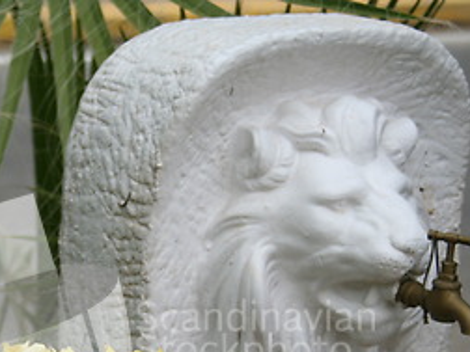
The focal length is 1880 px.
The distance between the camera and the carved lion head sculpture comes out to 1.93m.
The distance between the camera and the brass water tap comes out to 1.91m.
The distance between the camera and pixel (293, 53) comes out to 1.92m.
The distance between the camera and pixel (146, 338) comes out to 1.91m.
The distance between the camera and pixel (429, 110) comes out to 2.07m.
The distance between the camera and pixel (334, 295) comes out to 1.96m.
